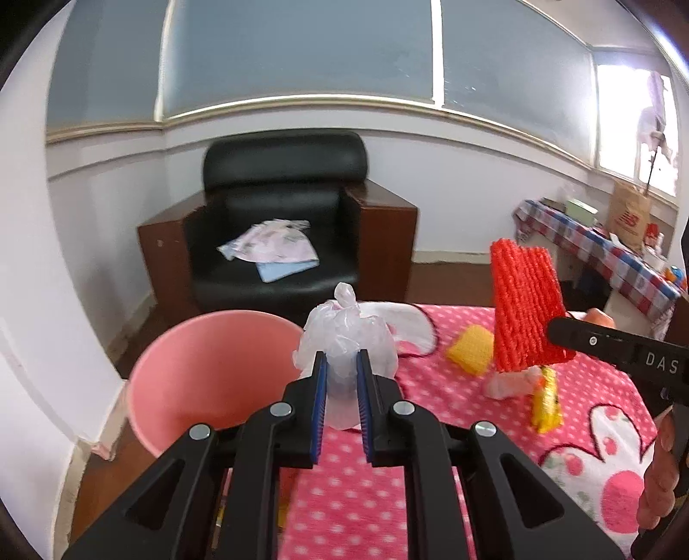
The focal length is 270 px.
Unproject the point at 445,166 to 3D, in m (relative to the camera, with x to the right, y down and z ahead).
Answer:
(0.617, -0.755, 1.374)

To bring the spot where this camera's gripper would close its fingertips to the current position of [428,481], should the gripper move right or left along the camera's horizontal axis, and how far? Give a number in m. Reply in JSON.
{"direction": "right", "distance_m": 0.020}

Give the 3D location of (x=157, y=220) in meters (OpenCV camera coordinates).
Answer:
(-0.607, -0.237, 0.693)

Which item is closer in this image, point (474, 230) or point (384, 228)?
point (384, 228)

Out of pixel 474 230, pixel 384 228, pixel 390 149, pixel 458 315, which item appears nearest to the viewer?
pixel 458 315

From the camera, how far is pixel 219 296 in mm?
760

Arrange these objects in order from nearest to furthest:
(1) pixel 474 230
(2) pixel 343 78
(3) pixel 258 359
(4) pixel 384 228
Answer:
(3) pixel 258 359, (4) pixel 384 228, (2) pixel 343 78, (1) pixel 474 230

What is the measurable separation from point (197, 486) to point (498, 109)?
1.903 metres

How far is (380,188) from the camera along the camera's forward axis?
1080 millimetres

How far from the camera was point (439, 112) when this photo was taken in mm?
1141

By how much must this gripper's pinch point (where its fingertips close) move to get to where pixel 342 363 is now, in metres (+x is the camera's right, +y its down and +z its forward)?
(0.000, 0.000, -0.004)

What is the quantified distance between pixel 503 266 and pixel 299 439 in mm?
164

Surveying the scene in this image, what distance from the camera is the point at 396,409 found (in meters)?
0.076

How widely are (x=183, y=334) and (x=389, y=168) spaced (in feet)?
4.571

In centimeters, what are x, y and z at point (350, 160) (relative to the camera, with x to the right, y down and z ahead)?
(3.9, -63.1, 116.2)

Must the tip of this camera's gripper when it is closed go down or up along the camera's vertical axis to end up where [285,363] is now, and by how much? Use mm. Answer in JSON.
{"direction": "down", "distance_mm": 53}

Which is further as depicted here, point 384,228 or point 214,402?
point 384,228

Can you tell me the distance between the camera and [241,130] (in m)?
1.135

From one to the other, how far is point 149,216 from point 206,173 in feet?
1.404

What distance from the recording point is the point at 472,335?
328 millimetres

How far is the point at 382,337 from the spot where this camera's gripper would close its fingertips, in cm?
2.5

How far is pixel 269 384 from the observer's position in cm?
33.8

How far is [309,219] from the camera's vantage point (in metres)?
1.176

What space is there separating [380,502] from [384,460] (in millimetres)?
164

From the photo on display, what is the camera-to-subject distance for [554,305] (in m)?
0.142

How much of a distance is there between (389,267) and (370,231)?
14.1 cm
